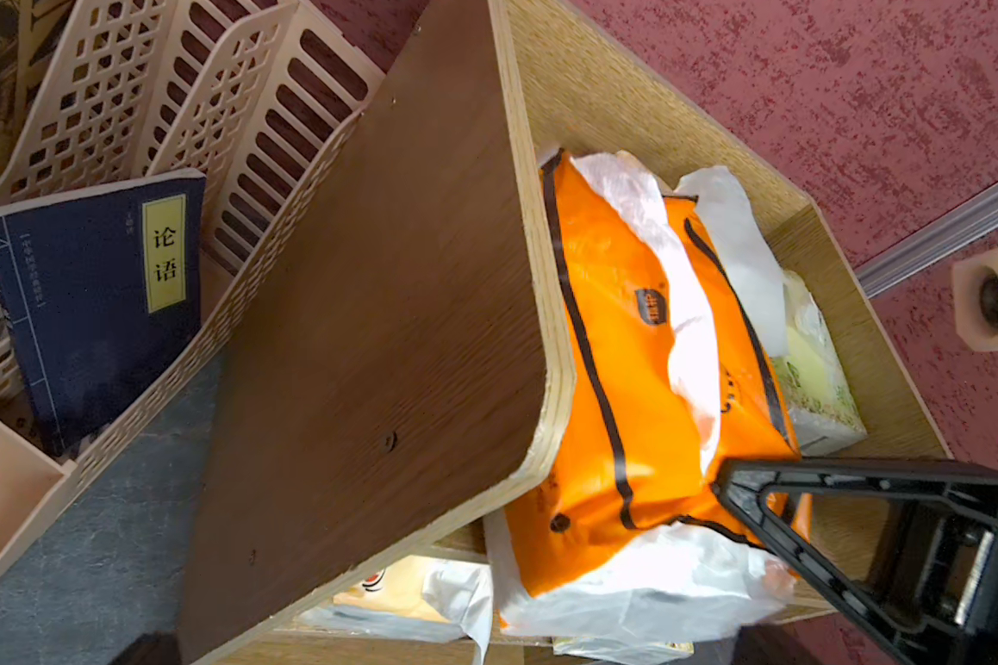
[INFO] distance, fingertips to the dark blue book at (95, 270): 0.38 m
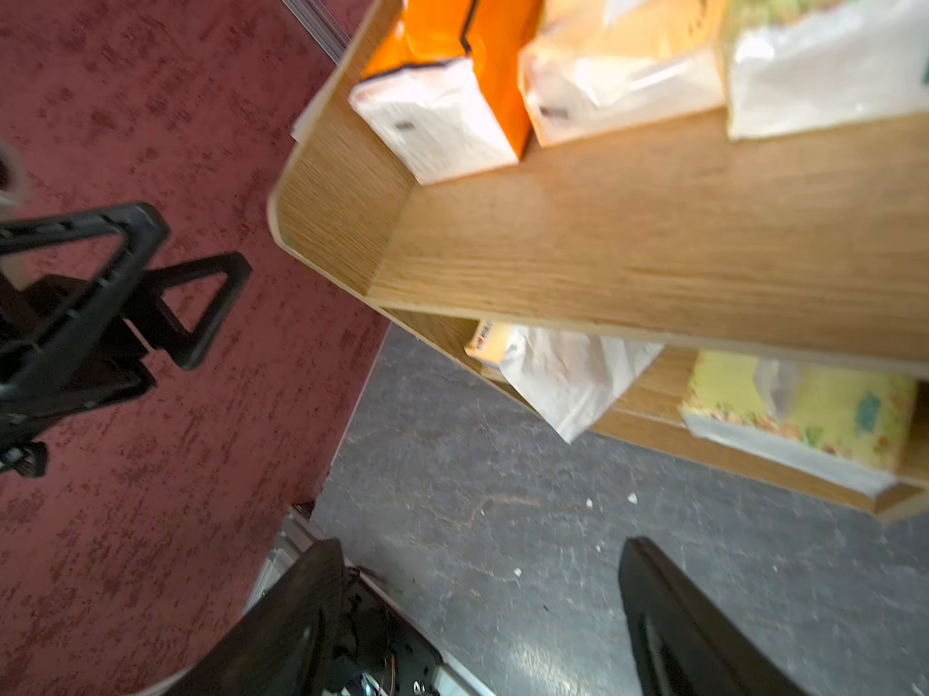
[INFO] distance, fingertips to the pale yellow-green tissue box at (820, 419): 0.19 m
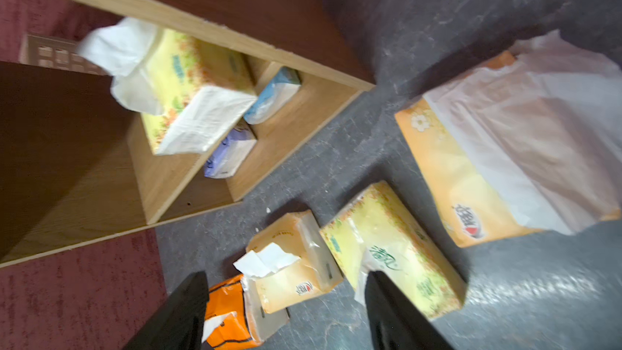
[INFO] distance, fingertips to the yellow tissue pack at (374, 226): 0.19 m
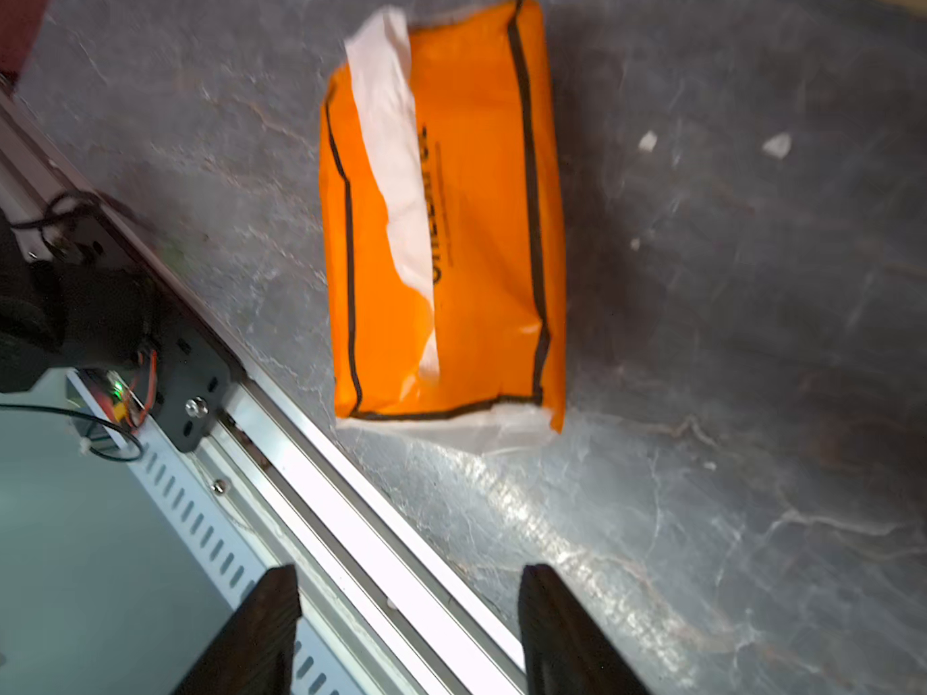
[INFO] distance, fingertips to the pale orange tissue pack at (438, 150): 0.13 m
